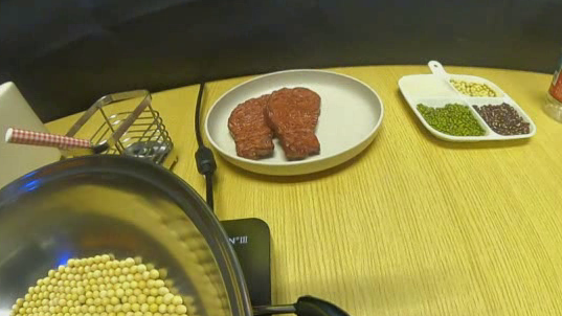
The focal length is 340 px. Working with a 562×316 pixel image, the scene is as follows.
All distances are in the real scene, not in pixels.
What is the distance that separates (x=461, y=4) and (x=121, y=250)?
0.590 metres

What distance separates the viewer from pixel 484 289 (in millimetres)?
256

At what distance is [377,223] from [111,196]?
266 millimetres

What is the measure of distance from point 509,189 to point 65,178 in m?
0.449

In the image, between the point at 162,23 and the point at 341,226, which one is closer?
the point at 341,226

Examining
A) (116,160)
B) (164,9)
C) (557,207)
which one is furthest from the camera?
(164,9)

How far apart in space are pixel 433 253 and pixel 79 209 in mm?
320

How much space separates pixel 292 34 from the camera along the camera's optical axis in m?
0.513

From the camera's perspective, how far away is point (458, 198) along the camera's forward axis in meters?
0.348

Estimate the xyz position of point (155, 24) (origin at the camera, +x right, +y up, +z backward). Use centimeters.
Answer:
(-20.7, 26.7, -50.2)

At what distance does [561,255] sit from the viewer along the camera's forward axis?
25.7cm

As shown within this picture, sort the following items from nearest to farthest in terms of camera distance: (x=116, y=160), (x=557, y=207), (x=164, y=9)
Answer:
(x=116, y=160) < (x=557, y=207) < (x=164, y=9)

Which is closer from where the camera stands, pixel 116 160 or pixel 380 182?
pixel 116 160

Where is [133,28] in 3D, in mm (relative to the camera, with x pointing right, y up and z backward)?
(-249, 267, -504)

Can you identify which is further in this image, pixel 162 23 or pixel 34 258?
pixel 162 23

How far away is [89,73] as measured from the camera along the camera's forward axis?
1.834ft

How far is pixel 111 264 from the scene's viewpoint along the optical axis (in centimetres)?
19.5

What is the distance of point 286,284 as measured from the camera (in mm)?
301

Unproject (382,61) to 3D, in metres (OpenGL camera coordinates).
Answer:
(0.173, 0.199, -0.549)

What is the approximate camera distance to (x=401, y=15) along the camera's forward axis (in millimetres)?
466

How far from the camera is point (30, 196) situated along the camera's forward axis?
0.191m

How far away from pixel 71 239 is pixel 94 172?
0.219 feet

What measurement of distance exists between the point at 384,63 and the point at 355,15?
120mm
